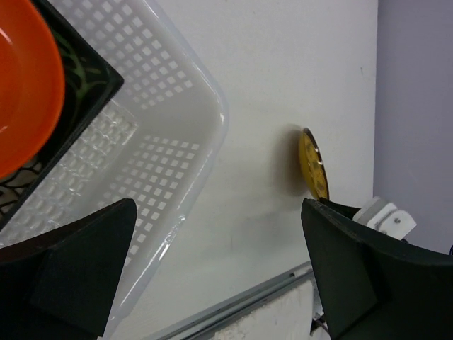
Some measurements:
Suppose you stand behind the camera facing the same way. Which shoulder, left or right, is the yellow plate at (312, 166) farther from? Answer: left
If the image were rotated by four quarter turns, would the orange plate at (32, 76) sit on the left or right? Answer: left
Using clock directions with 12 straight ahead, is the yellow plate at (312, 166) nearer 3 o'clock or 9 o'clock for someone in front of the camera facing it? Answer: 9 o'clock
